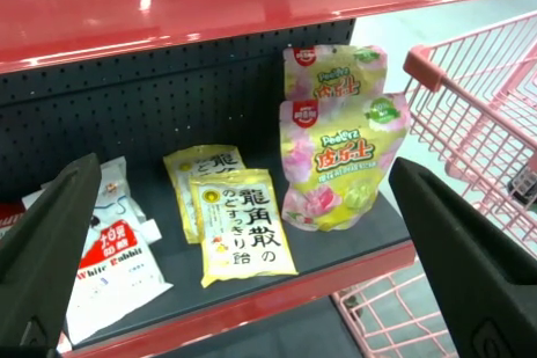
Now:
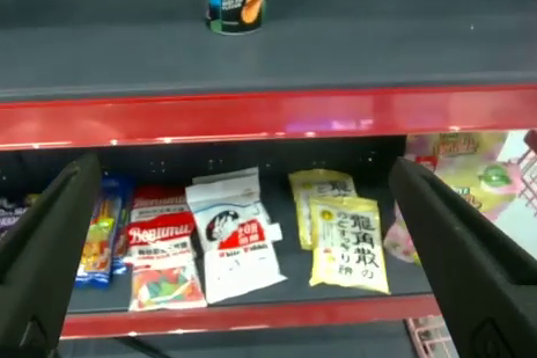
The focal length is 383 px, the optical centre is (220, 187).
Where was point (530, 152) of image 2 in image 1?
[412, 81]
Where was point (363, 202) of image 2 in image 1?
[253, 173]
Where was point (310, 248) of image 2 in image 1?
[198, 241]
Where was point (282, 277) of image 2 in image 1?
[167, 285]
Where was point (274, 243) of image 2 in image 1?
[151, 245]
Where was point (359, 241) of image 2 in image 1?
[253, 220]
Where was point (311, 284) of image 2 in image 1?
[204, 285]
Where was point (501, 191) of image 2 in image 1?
[392, 127]
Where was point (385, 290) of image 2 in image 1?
[292, 270]
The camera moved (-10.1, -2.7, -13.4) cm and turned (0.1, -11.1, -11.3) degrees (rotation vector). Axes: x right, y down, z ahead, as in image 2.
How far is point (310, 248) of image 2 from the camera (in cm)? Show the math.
Same point in image 1: (198, 241)
Lens distortion: small
Without the rotation = (198, 241) rotated by (-0.1, 11.1, 11.3) degrees = (262, 244)
Disparity in x = 262 - 310 = -48 px
Pixels from centre = 262 - 220 = 42 px
Depth = (focal length × move right - pixels from centre × move ahead) / disparity = (383 × (-10.1) - 42 × (-13.4)) / (-48) = (-3868.3 - (-562.8)) / (-48) = -3305.5 / (-48) = 68.9 cm
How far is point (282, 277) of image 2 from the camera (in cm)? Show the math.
Same point in image 1: (167, 285)
Lens distortion: small
Without the rotation = (167, 285) rotated by (-0.1, 11.1, 11.3) degrees = (223, 280)
Disparity in x = 223 - 282 = -59 px
Pixels from centre = 223 - 220 = 3 px
Depth = (focal length × move right - pixels from centre × move ahead) / disparity = (383 × (-10.1) - 3 × (-13.4)) / (-59) = (-3868.3 - (-40.2)) / (-59) = -3828.1 / (-59) = 64.9 cm
